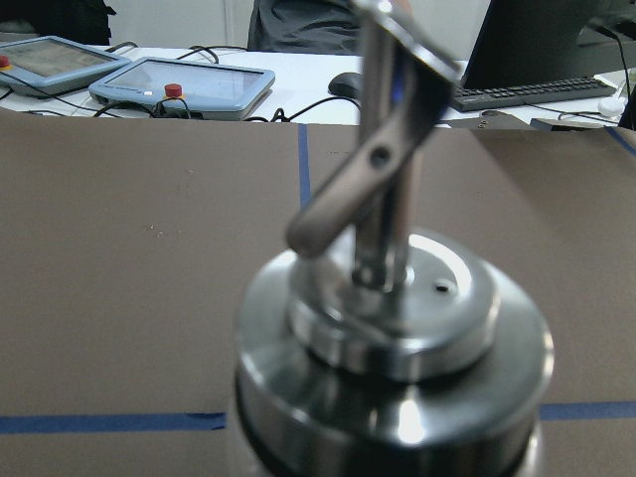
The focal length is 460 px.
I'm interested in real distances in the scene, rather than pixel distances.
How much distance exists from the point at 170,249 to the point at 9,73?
2.451ft

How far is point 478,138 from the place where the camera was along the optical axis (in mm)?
566

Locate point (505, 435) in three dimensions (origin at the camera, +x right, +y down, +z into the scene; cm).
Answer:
(5.3, 5.6, 13.0)

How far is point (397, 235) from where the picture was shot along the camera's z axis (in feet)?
0.446

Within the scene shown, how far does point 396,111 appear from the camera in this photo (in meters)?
0.117

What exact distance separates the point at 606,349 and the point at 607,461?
0.086 meters

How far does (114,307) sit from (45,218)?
0.439 feet

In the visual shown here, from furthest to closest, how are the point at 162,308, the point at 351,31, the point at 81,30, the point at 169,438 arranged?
the point at 351,31
the point at 81,30
the point at 162,308
the point at 169,438

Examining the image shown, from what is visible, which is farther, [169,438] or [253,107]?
[253,107]

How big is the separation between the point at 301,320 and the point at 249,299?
0.026 m

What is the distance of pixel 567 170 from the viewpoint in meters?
0.511

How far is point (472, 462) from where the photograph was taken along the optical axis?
12.9 cm

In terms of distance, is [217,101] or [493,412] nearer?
[493,412]

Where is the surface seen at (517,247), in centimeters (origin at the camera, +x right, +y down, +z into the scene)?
(16.8, 0.9, 38.9)

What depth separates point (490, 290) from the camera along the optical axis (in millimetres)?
144

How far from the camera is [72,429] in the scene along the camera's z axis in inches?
9.33

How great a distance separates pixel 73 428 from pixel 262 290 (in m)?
0.155

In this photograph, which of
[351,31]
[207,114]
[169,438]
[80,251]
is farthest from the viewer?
[351,31]

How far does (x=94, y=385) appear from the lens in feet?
0.852

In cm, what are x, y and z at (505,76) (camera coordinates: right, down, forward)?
(24.6, -21.3, 60.7)

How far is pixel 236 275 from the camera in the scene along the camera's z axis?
0.341 metres

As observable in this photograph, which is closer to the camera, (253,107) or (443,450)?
(443,450)

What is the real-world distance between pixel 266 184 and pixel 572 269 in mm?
279
